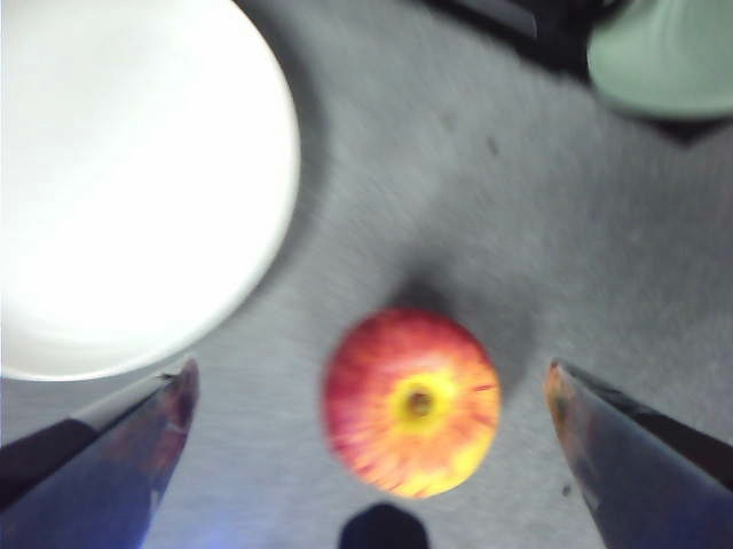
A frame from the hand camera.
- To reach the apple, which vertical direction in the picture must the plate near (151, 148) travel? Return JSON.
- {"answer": "down"}
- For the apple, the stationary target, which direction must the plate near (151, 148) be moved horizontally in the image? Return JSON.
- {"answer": "right"}
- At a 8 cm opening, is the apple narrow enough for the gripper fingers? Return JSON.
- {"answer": true}
